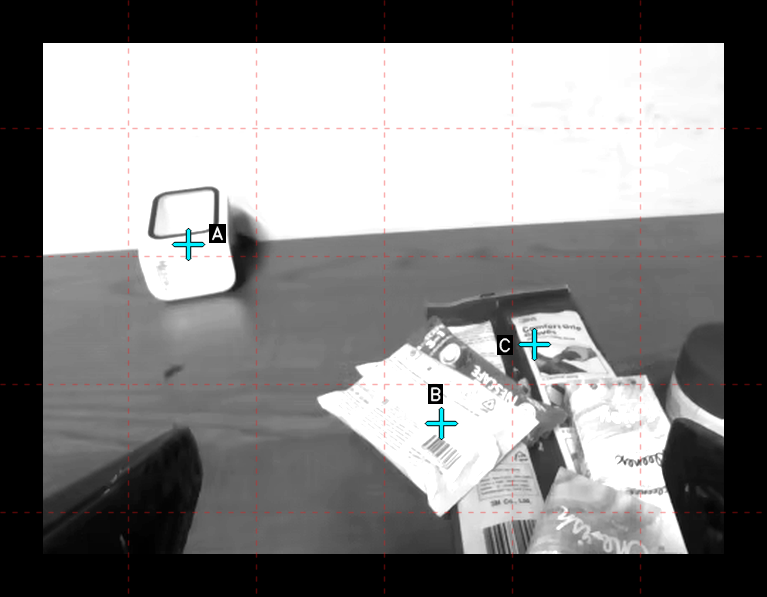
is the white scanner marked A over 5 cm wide yes
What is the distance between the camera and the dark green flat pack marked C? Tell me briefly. I'd estimate 37.2 cm.
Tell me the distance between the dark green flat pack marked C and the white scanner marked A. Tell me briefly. Estimated: 35.8 cm.
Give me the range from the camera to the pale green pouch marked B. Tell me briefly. About 29.1 cm.
